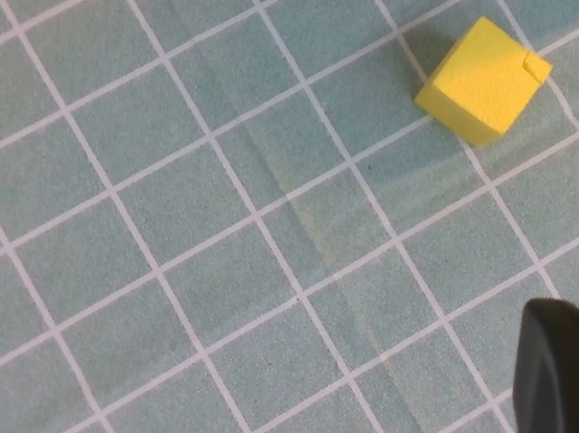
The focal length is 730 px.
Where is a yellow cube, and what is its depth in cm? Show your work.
Pixel: (482, 85)
Edges: (450, 128), (516, 40)
Span in the image = sqrt((516 - 450)^2 + (128 - 40)^2) = 110 px
Real span: about 4.6 cm
Distance from the camera = focal length * real span / span in the image = 730 * 4.6 / 110 = 30.5 cm
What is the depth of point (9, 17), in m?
0.33
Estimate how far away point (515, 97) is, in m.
0.29
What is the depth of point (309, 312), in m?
0.32
